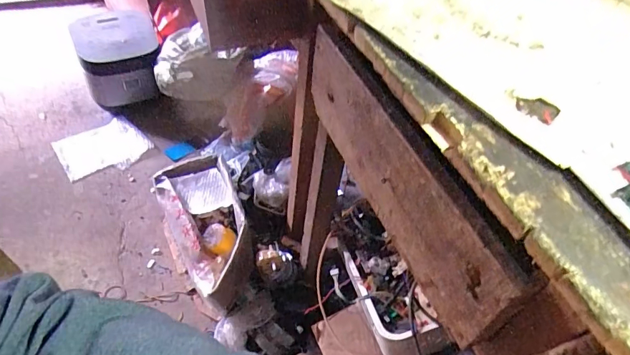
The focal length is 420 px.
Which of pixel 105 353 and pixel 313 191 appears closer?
pixel 105 353

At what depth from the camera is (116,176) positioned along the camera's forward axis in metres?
1.24

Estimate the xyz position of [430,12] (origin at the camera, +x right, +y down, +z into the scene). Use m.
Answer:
(0.119, -0.170, 0.437)

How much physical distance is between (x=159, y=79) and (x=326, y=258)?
2.237 ft

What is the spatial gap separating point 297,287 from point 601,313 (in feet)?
2.71

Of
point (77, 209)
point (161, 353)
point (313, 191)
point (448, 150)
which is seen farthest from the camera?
point (77, 209)

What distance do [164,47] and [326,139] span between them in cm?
73.6

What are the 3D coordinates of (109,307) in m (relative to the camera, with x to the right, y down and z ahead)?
(-0.143, 0.090, 0.294)

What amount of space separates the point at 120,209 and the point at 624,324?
3.965ft

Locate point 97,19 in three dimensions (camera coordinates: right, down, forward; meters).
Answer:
(-0.630, -0.457, 1.227)

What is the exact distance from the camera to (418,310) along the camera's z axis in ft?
2.48

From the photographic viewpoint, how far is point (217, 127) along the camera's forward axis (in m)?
1.29

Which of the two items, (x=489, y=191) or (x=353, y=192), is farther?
(x=353, y=192)

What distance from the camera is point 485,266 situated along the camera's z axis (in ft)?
1.17

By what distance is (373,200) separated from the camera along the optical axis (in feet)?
1.74

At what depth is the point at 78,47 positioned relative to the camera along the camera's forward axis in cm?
128.3

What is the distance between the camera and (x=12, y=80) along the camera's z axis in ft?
4.59

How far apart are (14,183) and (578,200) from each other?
4.444ft

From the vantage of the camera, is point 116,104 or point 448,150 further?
point 116,104

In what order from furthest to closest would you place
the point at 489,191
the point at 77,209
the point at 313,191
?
the point at 77,209
the point at 313,191
the point at 489,191

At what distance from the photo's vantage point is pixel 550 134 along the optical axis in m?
0.33

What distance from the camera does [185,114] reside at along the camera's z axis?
1276 millimetres

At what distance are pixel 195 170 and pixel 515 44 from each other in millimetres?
830
